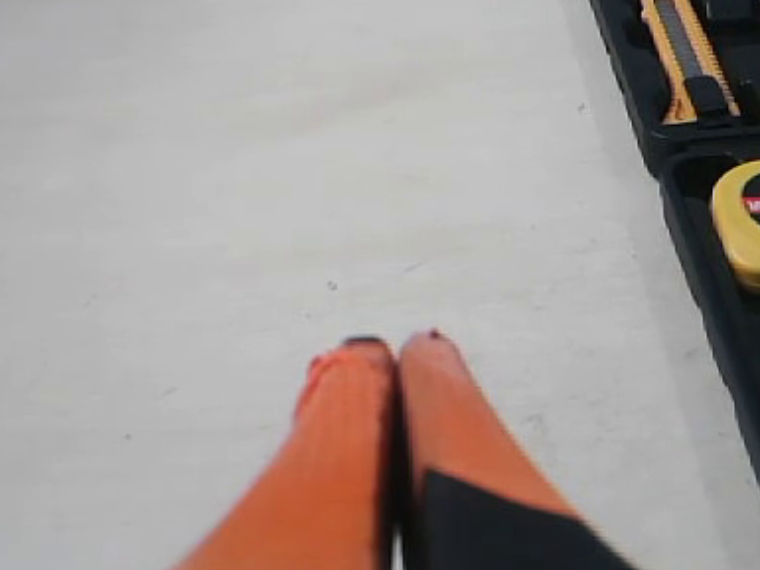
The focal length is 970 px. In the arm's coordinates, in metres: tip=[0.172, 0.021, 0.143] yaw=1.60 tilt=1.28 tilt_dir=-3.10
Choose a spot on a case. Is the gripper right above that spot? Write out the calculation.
Case: pixel (636, 62)
Going straight down, the gripper lands: below the picture
Error right in the picture ≈ 0.117 m
Error up in the picture ≈ 0.348 m
Picture right, in the arm's axes = (cos(yaw), sin(yaw)) = (cos(1.60), sin(1.60)) = (-0.029, 1.000)
Picture up, in the arm's axes = (-sin(yaw), cos(yaw)) = (-1.000, -0.029)
Move = error right × picture right + error up × picture up = 0.117 × (-0.029, 1.000) + 0.348 × (-1.000, -0.029) = (-0.351, 0.107) m
Target = tip + move = (0.172, 0.021) + (-0.351, 0.107) = (-0.179, 0.128) m
Length of the move = √((-0.351)² + 0.107²) = 0.367 m
Lined up (within 0.02 m)? 0.367 ≥ 0.02, so no
